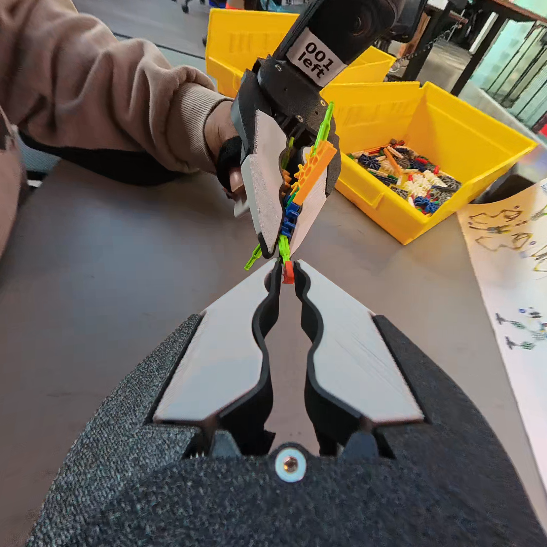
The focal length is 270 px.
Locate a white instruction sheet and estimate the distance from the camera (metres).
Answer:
(544,283), 0.309 metres

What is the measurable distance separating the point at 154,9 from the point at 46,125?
12.437 ft

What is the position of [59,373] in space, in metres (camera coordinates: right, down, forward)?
(-0.140, 0.067, 0.184)

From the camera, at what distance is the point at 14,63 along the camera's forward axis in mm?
277

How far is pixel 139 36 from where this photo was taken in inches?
97.94

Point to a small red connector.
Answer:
(287, 273)

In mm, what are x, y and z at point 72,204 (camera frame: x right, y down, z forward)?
(-191, -64, 278)

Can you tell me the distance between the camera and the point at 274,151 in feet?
0.622

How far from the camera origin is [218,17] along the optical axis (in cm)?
45.0

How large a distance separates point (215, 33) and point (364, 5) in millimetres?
389

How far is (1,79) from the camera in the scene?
0.913ft

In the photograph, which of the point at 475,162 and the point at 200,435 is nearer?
the point at 200,435

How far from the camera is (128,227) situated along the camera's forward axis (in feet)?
0.900

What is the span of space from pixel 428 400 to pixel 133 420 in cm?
7.2

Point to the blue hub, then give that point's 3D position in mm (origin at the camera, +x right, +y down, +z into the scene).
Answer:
(290, 213), at (12, -37, 173)

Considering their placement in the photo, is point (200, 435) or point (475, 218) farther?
point (475, 218)

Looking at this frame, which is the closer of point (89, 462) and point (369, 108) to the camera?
point (89, 462)

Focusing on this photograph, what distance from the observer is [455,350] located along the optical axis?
25.4cm

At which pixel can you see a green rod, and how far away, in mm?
(283, 246), 166 mm

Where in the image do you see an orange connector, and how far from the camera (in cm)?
(317, 168), 15.9 cm

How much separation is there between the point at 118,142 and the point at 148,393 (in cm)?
32.0

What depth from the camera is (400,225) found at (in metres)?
0.324
